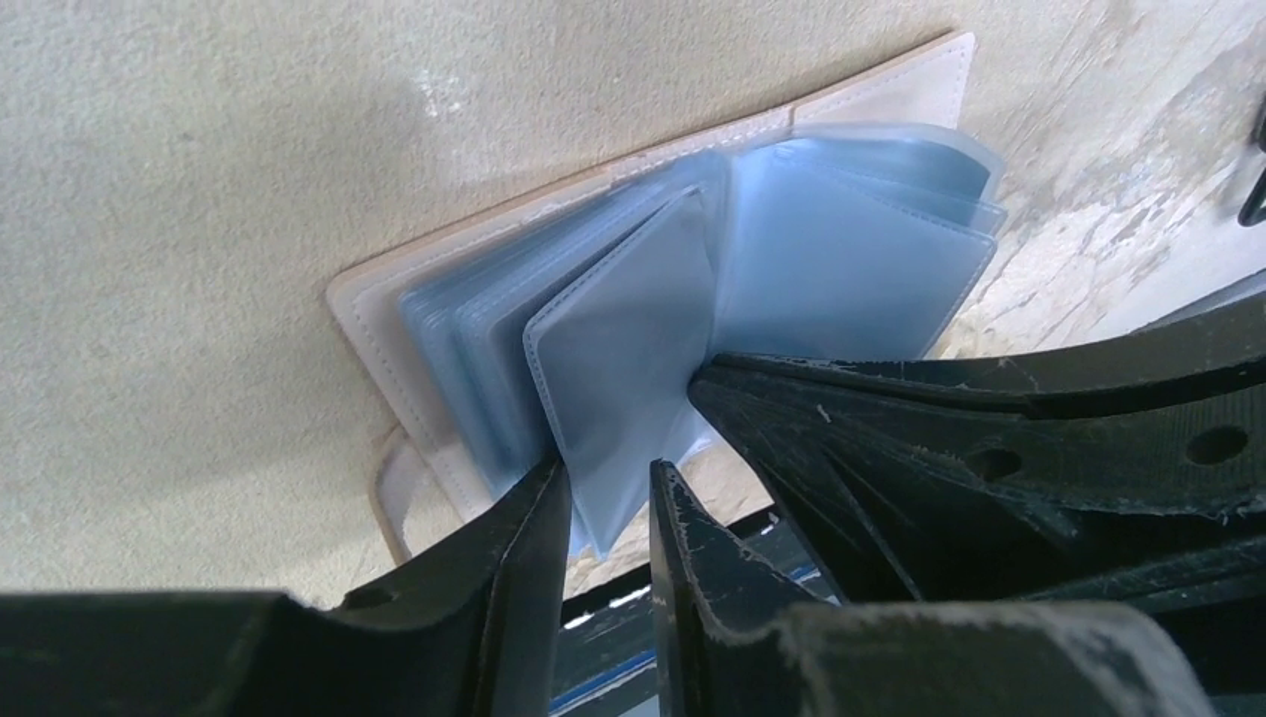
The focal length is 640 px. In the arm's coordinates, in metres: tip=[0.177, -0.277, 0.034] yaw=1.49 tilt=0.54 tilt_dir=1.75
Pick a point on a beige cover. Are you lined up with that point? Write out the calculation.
Beige cover: pixel (908, 90)
Where the gripper would land: (590, 444)
Error right in the image ≈ 0.100 m
Error up in the image ≈ 0.063 m
Image right, in the arm's axes = (cos(yaw), sin(yaw)) = (cos(1.49), sin(1.49)) = (0.081, 0.997)
Image up, in the arm's axes = (-sin(yaw), cos(yaw)) = (-0.997, 0.081)
Move = error right × image right + error up × image up = 0.100 × (0.081, 0.997) + 0.063 × (-0.997, 0.081) = (-0.055, 0.105) m
Target = tip + move = (0.177, -0.277) + (-0.055, 0.105) = (0.122, -0.172) m
Distance to move = √((-0.055)² + 0.105²) = 0.119 m
Lined up (within 0.02 m)? 0.119 ≥ 0.02, so no
